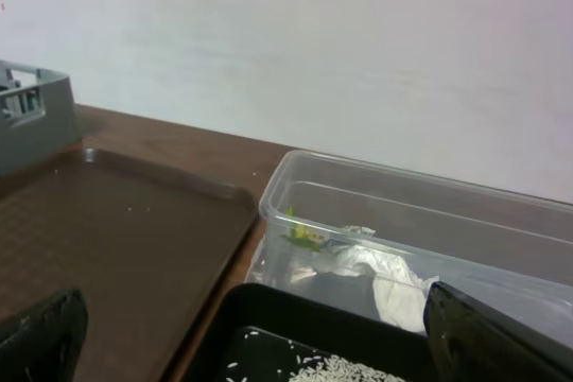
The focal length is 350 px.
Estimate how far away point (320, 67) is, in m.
0.54
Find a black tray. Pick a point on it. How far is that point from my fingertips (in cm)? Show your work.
Where the fingertips would meet: at (247, 316), depth: about 9.5 cm
Black tray: at (264, 317), depth: about 27.9 cm
Ahead = object depth - fingertip depth = 27.9 - 9.5 = 18.4 cm
Right of the fingertips: about 1.3 cm
Down from the fingertips: about 6.9 cm
Distance = sqrt(ahead^2 + right^2 + down^2) = sqrt(18.4^2 + 1.3^2 + 6.9^2) = 19.7 cm
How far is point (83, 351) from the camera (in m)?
0.25
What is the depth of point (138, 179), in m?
0.47
